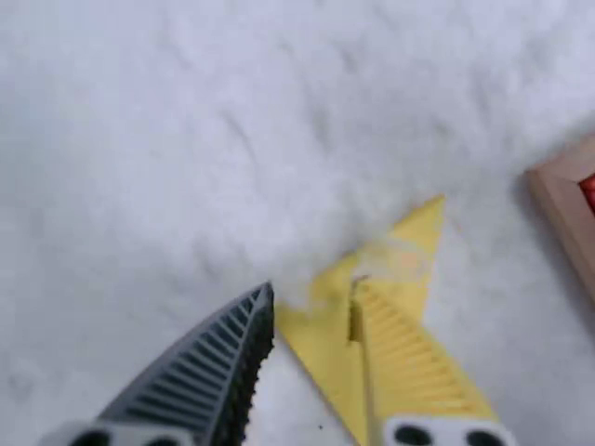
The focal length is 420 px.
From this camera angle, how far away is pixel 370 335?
0.108 metres

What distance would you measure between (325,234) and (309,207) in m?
0.011

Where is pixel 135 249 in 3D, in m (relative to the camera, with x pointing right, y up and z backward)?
(-0.051, -0.011, -0.140)

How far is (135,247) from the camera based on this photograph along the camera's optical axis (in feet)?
0.460

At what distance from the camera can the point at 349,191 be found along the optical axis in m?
0.136

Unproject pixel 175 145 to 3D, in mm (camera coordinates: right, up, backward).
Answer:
(-36, 23, -134)

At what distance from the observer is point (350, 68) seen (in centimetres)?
13.0

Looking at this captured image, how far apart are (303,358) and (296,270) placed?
0.029m

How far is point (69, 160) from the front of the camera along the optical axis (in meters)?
0.131

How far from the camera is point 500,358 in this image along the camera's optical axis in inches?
5.53

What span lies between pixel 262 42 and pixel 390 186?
6.0 centimetres

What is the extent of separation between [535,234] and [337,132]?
0.070 m

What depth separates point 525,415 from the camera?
0.469 ft

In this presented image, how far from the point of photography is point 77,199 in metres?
0.135

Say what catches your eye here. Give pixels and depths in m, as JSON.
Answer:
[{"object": "table", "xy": [140, 139], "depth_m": 0.132}, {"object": "square wooden tray", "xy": [558, 199], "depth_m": 0.119}, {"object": "yellow triangle", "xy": [414, 252], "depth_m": 0.137}]
